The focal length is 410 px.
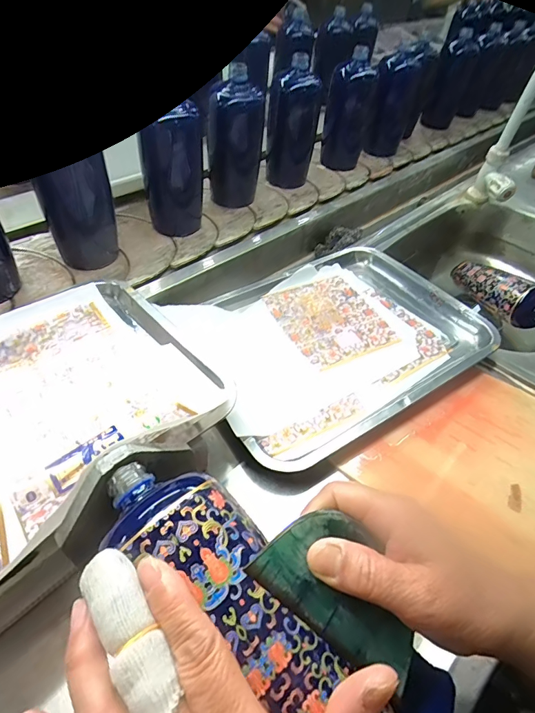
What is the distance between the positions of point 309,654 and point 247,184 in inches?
25.80

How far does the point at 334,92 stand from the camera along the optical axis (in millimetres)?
759

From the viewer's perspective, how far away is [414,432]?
422mm

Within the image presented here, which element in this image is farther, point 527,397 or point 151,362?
point 527,397

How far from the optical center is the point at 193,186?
59.2 cm

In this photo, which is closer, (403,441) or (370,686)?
(370,686)

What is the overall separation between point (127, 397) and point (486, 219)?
31.74 inches

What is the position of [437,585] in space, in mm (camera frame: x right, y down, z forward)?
(81, 110, 197)

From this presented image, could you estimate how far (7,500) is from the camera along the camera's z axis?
309 mm

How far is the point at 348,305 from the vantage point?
561mm

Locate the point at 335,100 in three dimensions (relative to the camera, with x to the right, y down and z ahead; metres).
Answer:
(0.126, -0.475, 0.764)

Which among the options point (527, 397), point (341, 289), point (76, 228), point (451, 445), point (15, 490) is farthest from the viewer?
point (341, 289)

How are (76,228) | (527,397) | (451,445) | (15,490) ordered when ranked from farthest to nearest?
1. (76,228)
2. (527,397)
3. (451,445)
4. (15,490)

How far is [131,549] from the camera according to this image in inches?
7.97

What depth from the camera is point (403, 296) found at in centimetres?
58.4

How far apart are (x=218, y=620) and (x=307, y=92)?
73.5cm

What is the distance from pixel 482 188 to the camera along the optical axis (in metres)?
0.834

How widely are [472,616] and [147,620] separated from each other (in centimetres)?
15.0

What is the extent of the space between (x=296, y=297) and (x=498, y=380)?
0.266 metres

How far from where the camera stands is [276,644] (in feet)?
0.622

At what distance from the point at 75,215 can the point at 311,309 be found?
318 mm

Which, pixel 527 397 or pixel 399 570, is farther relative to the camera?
pixel 527 397

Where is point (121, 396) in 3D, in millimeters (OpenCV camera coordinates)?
(-135, 37, 382)
